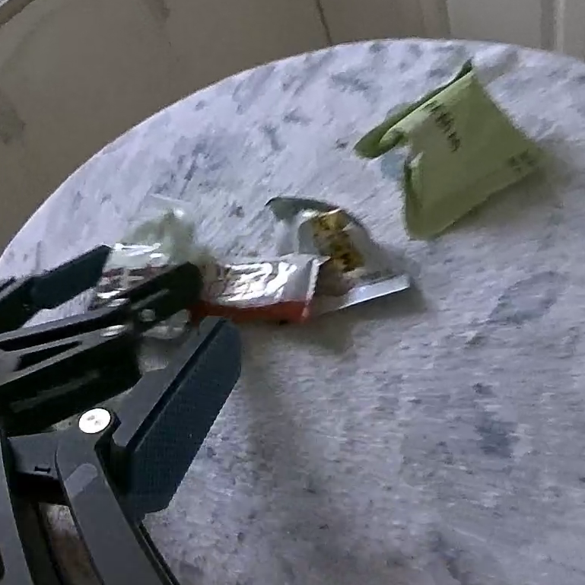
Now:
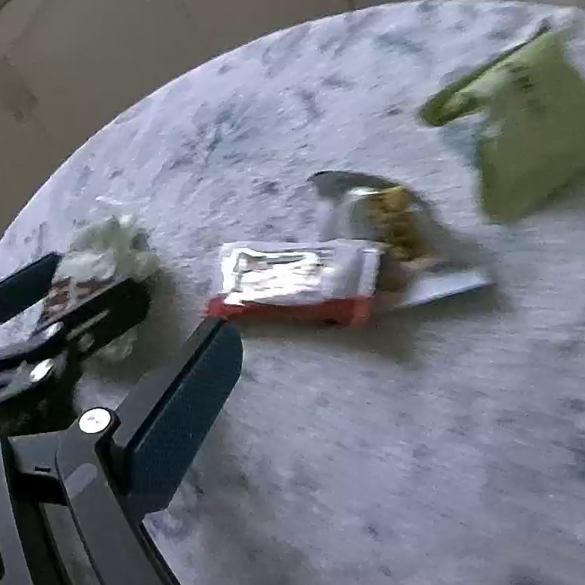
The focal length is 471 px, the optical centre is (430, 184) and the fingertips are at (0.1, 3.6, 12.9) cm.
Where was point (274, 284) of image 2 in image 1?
[239, 290]
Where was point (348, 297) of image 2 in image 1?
[297, 300]
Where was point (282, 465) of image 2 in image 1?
[241, 439]
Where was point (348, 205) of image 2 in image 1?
[298, 225]
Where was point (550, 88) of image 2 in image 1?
[468, 123]
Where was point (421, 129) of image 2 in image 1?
[363, 160]
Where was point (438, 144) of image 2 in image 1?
[377, 172]
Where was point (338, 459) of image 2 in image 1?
[283, 432]
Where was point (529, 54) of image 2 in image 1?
[450, 94]
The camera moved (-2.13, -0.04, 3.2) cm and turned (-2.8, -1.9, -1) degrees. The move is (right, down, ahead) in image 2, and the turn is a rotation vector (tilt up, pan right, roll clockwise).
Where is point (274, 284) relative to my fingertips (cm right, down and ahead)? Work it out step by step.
In image 1: (239, 290)
Lens distortion: too large to triangulate
Estimated depth ≈ 15.8 cm
Right of the camera ≈ -5.5 cm
Down from the camera ≈ 3.5 cm
Offset = (right, down, depth) − fingertips = (-5.5, 3.5, 15.8) − (0.1, 3.6, 12.9) = (-5.6, -0.1, 2.9) cm
Between the fingers? no
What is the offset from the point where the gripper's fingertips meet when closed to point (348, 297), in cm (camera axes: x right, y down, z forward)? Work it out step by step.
In image 1: (297, 300)
Lens distortion: too large to triangulate
Estimated depth ≈ 14.8 cm
Right of the camera ≈ -2.7 cm
Down from the camera ≈ 3.7 cm
Offset = (right, down, depth) − fingertips = (-2.7, 3.7, 14.8) − (0.1, 3.6, 12.9) = (-2.8, 0.1, 1.9) cm
Between the fingers? no
